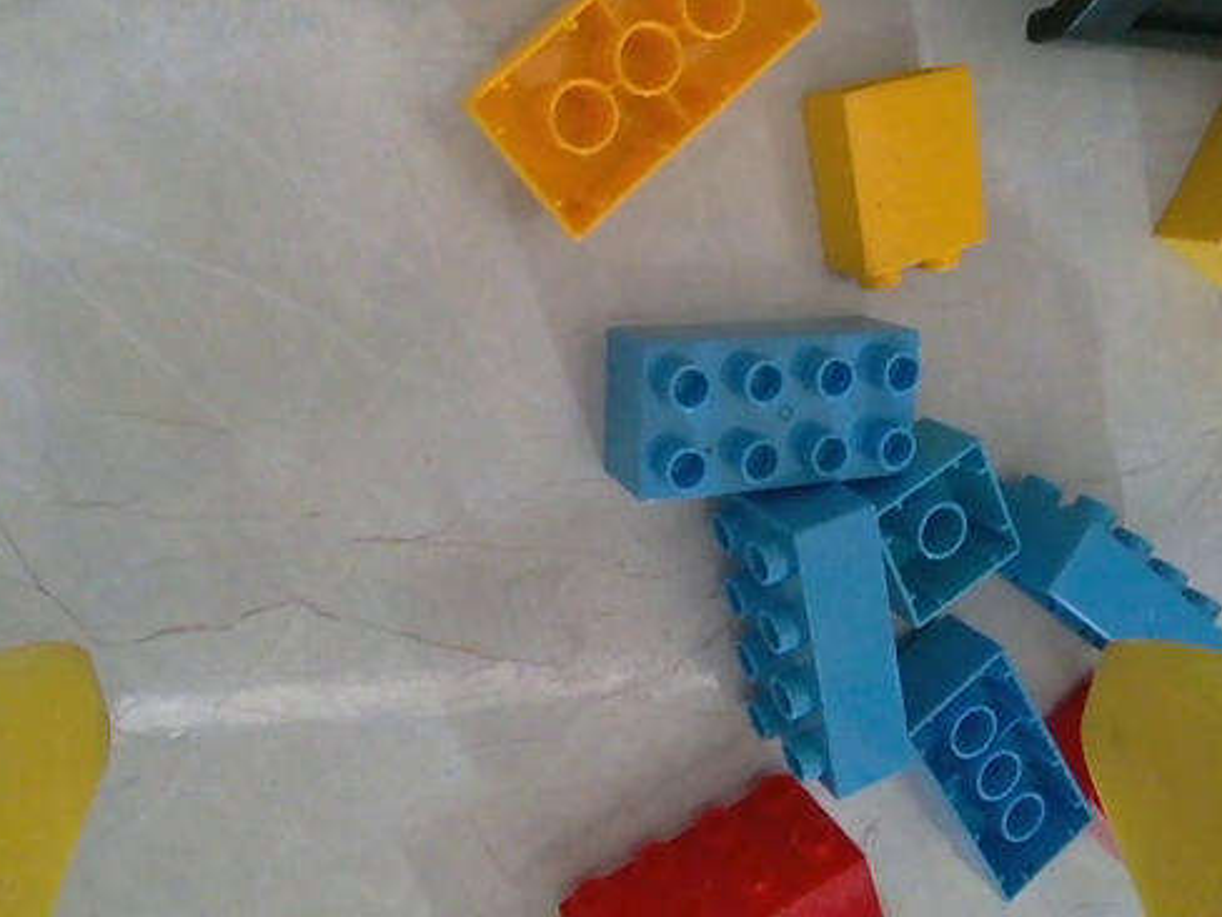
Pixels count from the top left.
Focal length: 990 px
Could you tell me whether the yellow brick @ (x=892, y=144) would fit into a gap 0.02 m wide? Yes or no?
no
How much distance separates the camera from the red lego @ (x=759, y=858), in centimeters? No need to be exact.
21
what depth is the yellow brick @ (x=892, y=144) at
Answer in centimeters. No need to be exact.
20
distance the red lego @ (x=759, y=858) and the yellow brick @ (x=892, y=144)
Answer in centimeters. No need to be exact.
16
